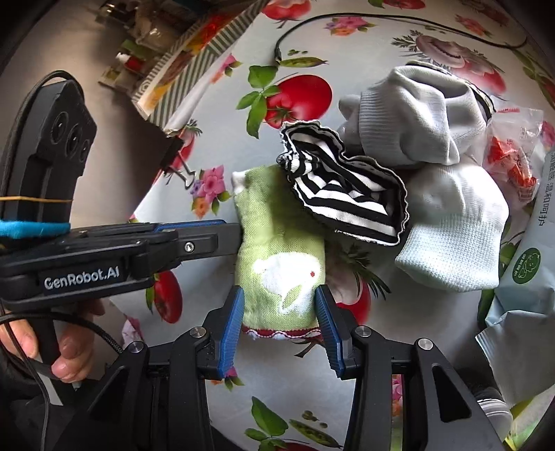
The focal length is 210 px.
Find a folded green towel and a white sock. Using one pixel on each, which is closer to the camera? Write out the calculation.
Folded green towel: at (277, 249), depth ≈ 12.3 cm
White sock: at (458, 239), depth ≈ 7.6 cm
Depths: 7.6 < 12.3
Closer to the camera: white sock
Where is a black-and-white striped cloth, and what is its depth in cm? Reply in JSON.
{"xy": [346, 197], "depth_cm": 10.9}
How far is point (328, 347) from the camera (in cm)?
8.3
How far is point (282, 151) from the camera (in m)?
0.166
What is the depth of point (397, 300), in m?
0.115
